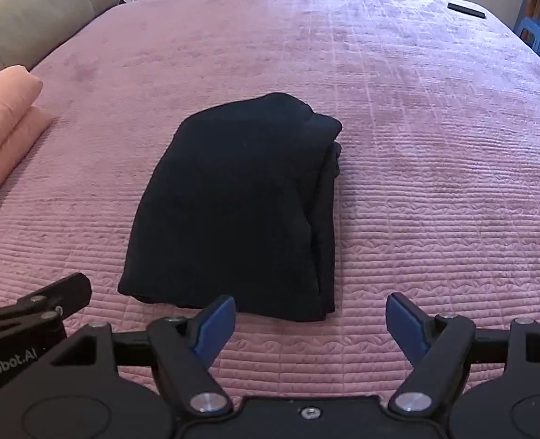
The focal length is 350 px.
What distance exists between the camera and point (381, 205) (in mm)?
469

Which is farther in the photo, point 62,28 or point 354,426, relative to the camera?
point 62,28

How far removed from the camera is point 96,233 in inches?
19.47

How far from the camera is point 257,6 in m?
1.096

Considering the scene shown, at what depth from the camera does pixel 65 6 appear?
1134 millimetres

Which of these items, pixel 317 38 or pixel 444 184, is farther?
pixel 317 38

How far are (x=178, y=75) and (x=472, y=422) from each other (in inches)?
34.38

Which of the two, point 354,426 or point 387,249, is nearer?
point 354,426

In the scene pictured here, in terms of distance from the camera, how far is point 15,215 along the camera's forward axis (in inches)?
21.69

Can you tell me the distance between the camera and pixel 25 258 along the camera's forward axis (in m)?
0.482

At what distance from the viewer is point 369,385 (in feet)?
0.955

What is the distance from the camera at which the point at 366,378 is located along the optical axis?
0.296 metres

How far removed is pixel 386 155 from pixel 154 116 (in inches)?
18.30

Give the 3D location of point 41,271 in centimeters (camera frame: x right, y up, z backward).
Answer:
(-36.6, -8.0, -46.2)

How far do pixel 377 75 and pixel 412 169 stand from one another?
314 millimetres

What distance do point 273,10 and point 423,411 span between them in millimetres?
1259

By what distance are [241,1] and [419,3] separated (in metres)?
0.696

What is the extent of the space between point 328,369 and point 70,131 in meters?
0.741

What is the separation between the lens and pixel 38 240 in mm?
503

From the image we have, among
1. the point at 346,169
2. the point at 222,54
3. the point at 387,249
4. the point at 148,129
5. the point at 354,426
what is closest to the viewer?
the point at 354,426

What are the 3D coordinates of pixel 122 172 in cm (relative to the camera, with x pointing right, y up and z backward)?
(-26.4, 8.2, -57.7)

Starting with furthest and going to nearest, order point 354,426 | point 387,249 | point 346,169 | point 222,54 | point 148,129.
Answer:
point 222,54 → point 148,129 → point 346,169 → point 387,249 → point 354,426

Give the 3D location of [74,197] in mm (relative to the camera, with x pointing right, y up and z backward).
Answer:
(-351, 39, -554)
